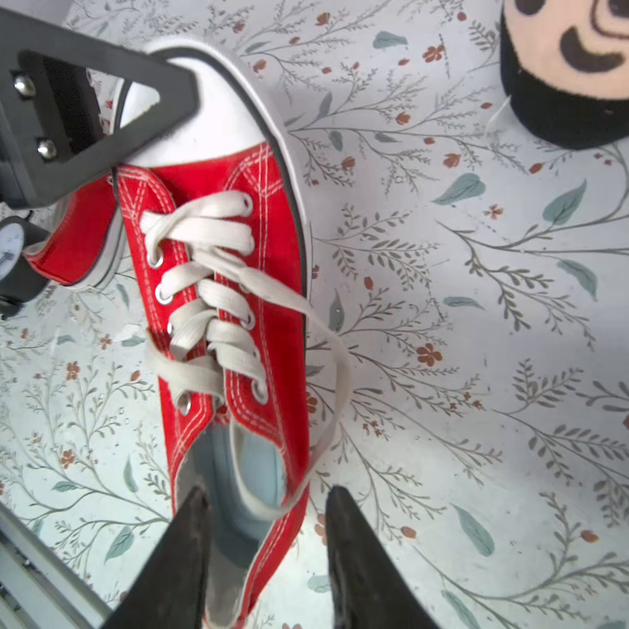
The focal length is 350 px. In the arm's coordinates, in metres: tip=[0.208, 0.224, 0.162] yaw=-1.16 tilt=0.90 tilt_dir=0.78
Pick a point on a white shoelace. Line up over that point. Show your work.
White shoelace: pixel (197, 224)
Where the gripper would land: (368, 476)
Gap right in the image: about -0.036 m
Gap up in the image: about 0.095 m
Image right, in the arm's axes = (cos(yaw), sin(yaw)) = (cos(-1.16), sin(-1.16)) = (0.399, -0.917)
Image up, in the arm's axes = (-sin(yaw), cos(yaw)) = (0.917, 0.399)
Move = gap right * image right + gap up * image up = -0.036 * (0.399, -0.917) + 0.095 * (0.917, 0.399) = (0.073, 0.071) m
New position = tip + move = (0.208, 0.224) + (0.073, 0.071) = (0.281, 0.295) m
Length of the move = sqrt(0.073^2 + 0.071^2) = 0.102 m
Lined up to begin with (within 0.02 m)? 0.102 >= 0.02, so no
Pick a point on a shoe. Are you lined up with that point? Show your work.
Shoe: pixel (207, 191)
Where the gripper would land: (368, 476)
Gap right in the image: about -0.036 m
Gap up in the image: about 0.114 m
Image right, in the arm's axes = (cos(yaw), sin(yaw)) = (cos(-1.16), sin(-1.16)) = (0.399, -0.917)
Image up, in the arm's axes = (-sin(yaw), cos(yaw)) = (0.917, 0.399)
Move = gap right * image right + gap up * image up = -0.036 * (0.399, -0.917) + 0.114 * (0.917, 0.399) = (0.090, 0.078) m
New position = tip + move = (0.208, 0.224) + (0.090, 0.078) = (0.298, 0.302) m
Length of the move = sqrt(0.090^2 + 0.078^2) = 0.119 m
Lined up (within 0.02 m)? 0.119 >= 0.02, so no
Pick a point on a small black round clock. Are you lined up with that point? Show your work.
Small black round clock: pixel (5, 273)
Where the gripper would land: (368, 476)
Gap right in the image: about -0.359 m
Gap up in the image: about 0.177 m
Image right, in the arm's axes = (cos(yaw), sin(yaw)) = (cos(-1.16), sin(-1.16)) = (0.399, -0.917)
Image up, in the arm's axes = (-sin(yaw), cos(yaw)) = (0.917, 0.399)
Move = gap right * image right + gap up * image up = -0.359 * (0.399, -0.917) + 0.177 * (0.917, 0.399) = (0.019, 0.400) m
New position = tip + move = (0.208, 0.224) + (0.019, 0.400) = (0.227, 0.624) m
Length of the move = sqrt(0.019^2 + 0.400^2) = 0.400 m
Lined up (within 0.02 m)? 0.400 >= 0.02, so no
